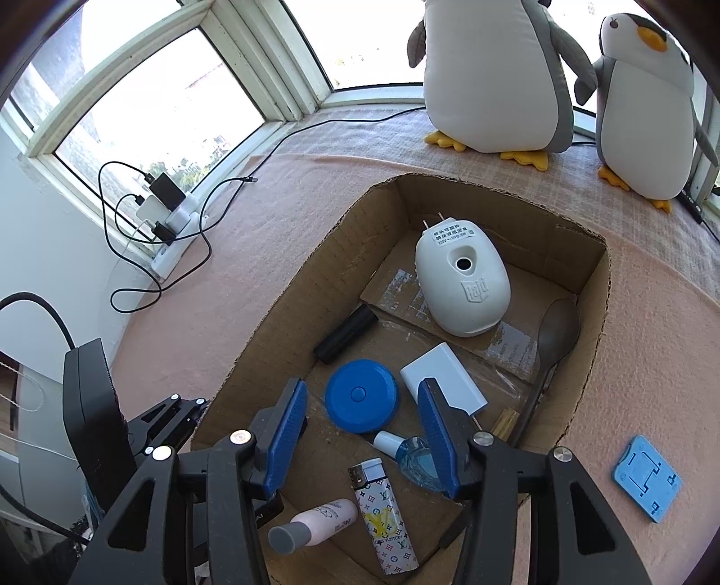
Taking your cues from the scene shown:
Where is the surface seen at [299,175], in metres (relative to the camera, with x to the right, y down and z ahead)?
(-0.087, -0.194, 0.354)

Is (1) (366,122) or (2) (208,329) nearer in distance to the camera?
(2) (208,329)

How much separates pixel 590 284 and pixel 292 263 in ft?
0.861

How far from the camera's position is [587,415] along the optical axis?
0.127 metres

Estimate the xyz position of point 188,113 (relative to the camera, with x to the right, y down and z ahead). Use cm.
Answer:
(-33.0, -38.1, 34.9)

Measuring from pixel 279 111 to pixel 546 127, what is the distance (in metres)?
0.515

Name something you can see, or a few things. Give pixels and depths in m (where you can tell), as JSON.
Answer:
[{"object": "patterned lighter", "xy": [382, 513], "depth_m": 0.134}, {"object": "black cylinder", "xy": [344, 333], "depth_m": 0.198}, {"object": "white charger", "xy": [443, 383]}, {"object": "blue round case", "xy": [362, 396], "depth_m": 0.173}, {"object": "small blue bottle", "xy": [405, 450], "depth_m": 0.150}, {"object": "cardboard box", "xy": [278, 311], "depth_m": 0.174}]

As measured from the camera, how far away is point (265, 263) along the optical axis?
0.964 ft

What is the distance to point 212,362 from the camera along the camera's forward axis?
26.1cm

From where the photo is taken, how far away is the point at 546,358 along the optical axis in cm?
14.5

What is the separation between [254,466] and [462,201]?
0.192 metres

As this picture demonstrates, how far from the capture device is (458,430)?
79 mm

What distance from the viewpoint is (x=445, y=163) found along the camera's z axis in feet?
0.882

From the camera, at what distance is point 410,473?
0.143 metres

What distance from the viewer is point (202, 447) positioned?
0.510ft

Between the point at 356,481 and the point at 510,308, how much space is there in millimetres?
153

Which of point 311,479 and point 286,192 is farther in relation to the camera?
point 286,192

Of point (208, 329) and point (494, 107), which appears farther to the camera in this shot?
point (208, 329)
